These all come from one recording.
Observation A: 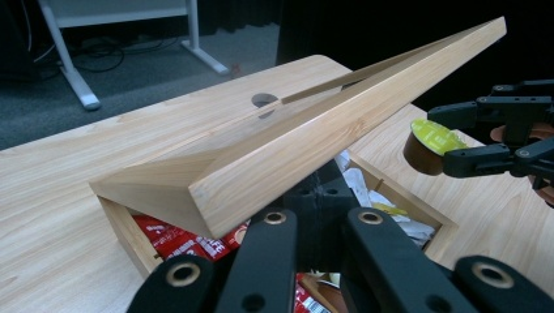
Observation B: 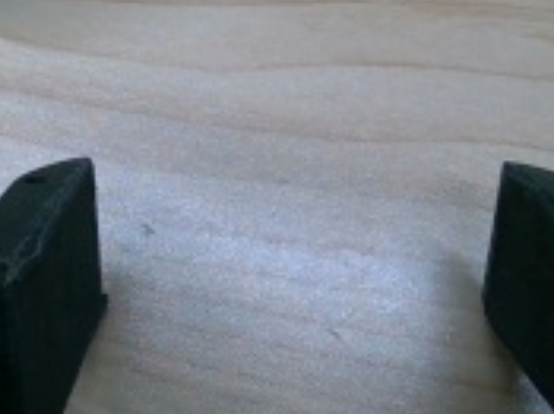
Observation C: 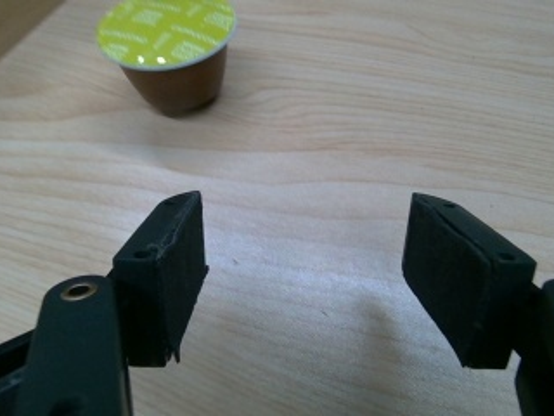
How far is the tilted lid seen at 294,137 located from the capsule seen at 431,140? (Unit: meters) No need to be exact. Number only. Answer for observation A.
0.19
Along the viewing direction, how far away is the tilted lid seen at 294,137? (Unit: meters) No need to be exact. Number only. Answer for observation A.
0.08
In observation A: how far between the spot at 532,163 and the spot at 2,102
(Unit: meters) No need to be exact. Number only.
1.92
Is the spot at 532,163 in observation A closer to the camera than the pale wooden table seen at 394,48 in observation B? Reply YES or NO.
NO
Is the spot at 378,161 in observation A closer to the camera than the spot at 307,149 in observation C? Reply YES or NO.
NO
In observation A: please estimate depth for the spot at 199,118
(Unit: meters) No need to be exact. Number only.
0.44
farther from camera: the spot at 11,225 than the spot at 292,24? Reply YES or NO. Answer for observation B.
NO
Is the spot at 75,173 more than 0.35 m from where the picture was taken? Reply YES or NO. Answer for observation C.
NO
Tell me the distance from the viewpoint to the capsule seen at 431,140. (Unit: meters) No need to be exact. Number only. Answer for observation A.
0.23
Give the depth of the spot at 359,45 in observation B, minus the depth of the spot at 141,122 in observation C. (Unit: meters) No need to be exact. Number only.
-0.03
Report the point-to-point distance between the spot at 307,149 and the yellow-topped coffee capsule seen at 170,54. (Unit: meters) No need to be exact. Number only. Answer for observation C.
0.06
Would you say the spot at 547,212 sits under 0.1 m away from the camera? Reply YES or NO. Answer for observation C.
NO
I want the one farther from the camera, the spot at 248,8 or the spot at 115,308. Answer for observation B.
spot at 248,8
